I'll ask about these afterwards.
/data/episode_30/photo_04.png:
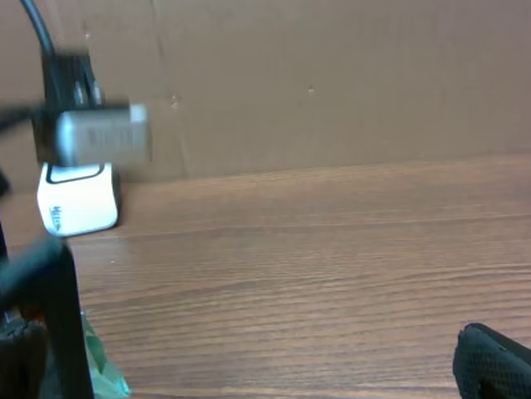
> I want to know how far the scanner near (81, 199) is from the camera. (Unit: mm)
505 mm
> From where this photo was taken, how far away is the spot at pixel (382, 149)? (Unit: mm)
613 mm
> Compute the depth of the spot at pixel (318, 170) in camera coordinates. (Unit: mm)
621 mm
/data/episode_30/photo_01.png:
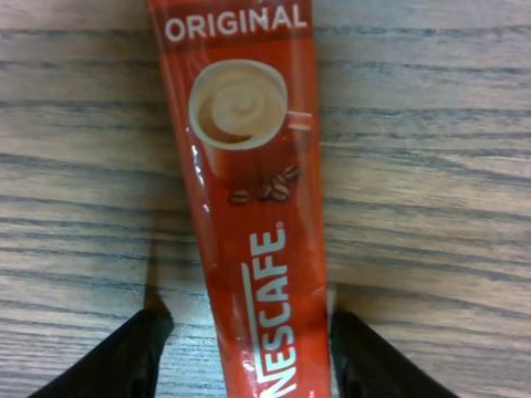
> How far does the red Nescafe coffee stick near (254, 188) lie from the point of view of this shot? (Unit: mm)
71 mm
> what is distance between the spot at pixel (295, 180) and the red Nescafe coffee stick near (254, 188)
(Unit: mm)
8 mm
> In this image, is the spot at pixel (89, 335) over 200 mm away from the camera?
No
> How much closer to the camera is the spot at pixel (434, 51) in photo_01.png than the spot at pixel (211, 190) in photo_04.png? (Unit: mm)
527 mm
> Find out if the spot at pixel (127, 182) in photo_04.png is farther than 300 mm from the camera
Yes
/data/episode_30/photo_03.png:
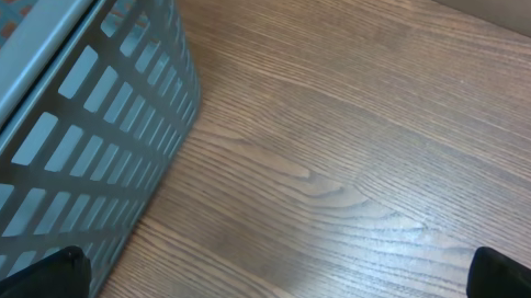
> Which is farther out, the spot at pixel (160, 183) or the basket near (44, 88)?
The spot at pixel (160, 183)
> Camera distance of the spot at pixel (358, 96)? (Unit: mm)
403 mm
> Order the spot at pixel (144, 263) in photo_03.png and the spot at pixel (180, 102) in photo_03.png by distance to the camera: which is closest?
The spot at pixel (180, 102) in photo_03.png
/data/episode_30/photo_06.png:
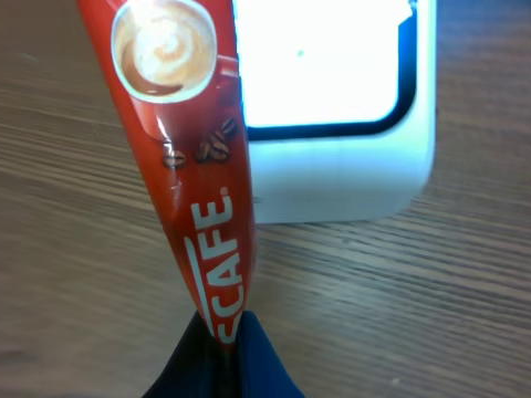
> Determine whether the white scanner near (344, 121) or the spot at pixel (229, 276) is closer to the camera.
The spot at pixel (229, 276)
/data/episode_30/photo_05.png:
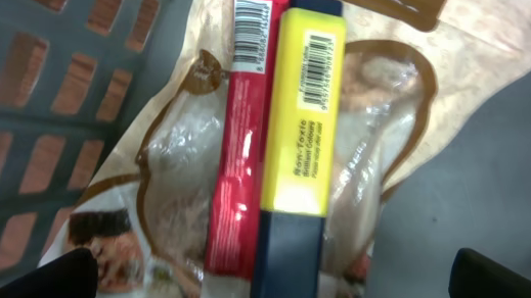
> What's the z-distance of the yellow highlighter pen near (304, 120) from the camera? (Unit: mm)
121 mm
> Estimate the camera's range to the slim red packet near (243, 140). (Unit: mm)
133 mm
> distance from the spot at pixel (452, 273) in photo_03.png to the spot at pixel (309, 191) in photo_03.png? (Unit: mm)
164 mm
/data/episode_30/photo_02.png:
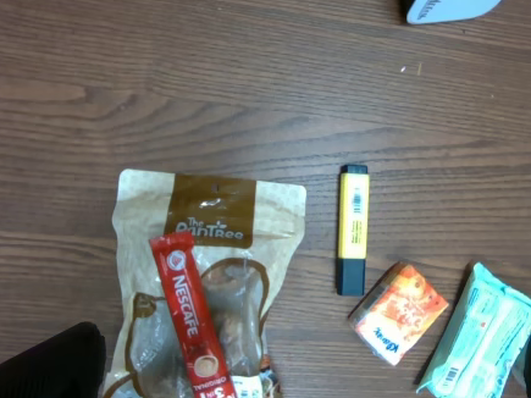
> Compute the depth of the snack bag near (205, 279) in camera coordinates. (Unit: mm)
323 mm
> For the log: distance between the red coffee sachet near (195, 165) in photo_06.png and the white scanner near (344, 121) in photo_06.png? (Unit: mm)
79 mm
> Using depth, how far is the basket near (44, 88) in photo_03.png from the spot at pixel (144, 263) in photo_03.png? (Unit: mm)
284 mm
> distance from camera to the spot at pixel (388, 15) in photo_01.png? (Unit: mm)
72 mm
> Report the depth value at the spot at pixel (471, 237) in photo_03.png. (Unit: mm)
360 mm
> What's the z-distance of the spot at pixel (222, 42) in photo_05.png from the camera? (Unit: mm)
154 mm
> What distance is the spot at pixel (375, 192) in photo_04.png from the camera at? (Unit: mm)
541 mm
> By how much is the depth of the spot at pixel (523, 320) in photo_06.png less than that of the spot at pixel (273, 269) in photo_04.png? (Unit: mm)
249 mm
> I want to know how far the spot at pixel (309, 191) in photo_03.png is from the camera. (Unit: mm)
382 mm
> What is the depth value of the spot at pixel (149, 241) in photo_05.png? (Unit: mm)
148 mm
